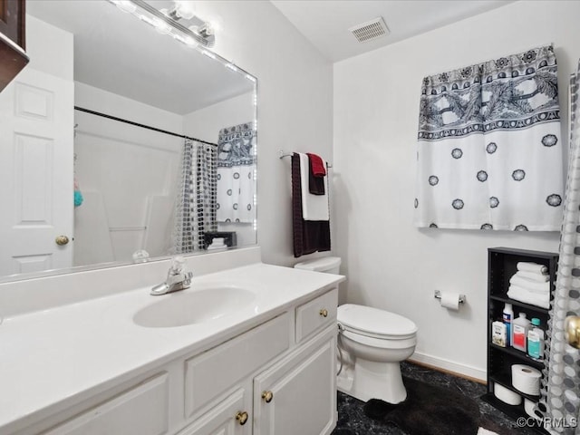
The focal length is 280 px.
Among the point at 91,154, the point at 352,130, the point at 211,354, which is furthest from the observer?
the point at 352,130

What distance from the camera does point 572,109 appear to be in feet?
4.56

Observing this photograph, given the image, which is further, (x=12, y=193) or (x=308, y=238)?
(x=308, y=238)

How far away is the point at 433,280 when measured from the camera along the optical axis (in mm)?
1938

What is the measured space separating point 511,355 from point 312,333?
1.41m

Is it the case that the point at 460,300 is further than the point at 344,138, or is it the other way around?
the point at 344,138

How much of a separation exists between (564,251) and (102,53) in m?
2.07

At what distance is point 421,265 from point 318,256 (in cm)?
74

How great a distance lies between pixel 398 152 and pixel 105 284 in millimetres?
1961

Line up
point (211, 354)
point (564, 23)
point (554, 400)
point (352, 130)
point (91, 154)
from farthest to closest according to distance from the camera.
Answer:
point (352, 130)
point (564, 23)
point (554, 400)
point (91, 154)
point (211, 354)

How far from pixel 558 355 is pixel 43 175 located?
2.15 meters

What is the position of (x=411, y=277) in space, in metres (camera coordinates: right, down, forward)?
(0.89, 0.44, 2.02)

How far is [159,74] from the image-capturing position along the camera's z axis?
1177 millimetres

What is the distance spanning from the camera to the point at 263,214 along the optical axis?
1653 mm

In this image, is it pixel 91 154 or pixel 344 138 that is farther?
pixel 344 138

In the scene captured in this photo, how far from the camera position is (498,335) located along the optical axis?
5.18ft

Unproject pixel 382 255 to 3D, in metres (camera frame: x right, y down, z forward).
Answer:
(0.72, 0.29, 2.15)

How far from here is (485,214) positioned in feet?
5.64

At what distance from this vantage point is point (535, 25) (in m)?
1.62

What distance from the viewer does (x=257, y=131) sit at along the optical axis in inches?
63.1

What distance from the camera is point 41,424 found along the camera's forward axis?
1.36 ft

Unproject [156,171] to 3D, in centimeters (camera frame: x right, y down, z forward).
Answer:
(-55, -19, 115)

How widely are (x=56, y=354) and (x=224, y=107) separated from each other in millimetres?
1234
